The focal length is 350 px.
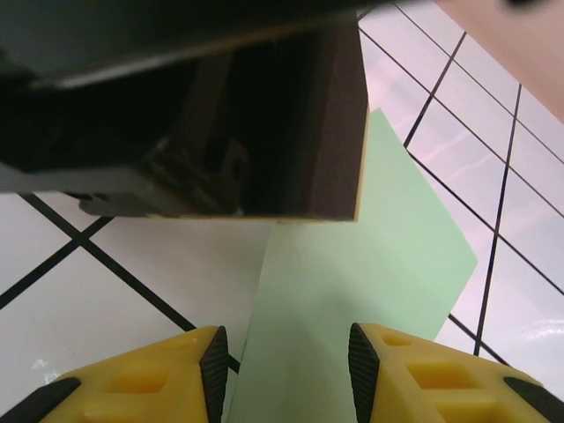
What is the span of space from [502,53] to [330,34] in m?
0.517

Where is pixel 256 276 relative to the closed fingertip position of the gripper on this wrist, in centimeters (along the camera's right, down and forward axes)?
(-1.4, -0.6, 7.1)

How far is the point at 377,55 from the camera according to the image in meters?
0.312

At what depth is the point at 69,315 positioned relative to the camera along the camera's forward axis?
12.5cm

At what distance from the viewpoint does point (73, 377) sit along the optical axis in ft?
0.213

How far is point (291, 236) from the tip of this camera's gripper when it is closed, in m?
0.034

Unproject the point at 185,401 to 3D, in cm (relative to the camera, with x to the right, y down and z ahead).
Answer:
(-1.7, 3.3, 6.1)

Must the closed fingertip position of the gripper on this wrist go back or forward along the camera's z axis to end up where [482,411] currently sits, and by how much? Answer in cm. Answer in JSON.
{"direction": "back", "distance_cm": 3.5}

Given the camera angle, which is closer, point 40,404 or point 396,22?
point 40,404

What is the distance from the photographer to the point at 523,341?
22.9cm

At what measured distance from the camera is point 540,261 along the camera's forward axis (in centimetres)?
28.2

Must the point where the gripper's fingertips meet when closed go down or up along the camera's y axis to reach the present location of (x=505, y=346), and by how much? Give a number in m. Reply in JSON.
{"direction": "down", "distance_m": 0.049}

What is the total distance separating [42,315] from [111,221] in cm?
4.2

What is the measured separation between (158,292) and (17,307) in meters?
0.047

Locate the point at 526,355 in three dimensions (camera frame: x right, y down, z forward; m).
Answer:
(0.159, 0.091, 0.224)

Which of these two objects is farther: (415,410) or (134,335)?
(134,335)

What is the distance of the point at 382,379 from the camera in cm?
6.7

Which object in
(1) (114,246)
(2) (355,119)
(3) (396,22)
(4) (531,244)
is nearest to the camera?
(2) (355,119)

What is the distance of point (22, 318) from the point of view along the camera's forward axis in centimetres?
11.8

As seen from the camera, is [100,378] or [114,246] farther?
[114,246]

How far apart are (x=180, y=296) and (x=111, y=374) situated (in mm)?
80

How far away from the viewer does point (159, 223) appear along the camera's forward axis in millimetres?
154

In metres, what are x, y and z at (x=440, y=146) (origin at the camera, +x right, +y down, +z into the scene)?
(0.133, -0.057, 0.290)

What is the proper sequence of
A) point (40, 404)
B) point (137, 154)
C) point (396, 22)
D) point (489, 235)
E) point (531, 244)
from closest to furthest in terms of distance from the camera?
point (137, 154)
point (40, 404)
point (489, 235)
point (531, 244)
point (396, 22)

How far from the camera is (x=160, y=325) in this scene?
0.449ft

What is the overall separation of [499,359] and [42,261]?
249mm

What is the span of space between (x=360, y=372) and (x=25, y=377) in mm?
107
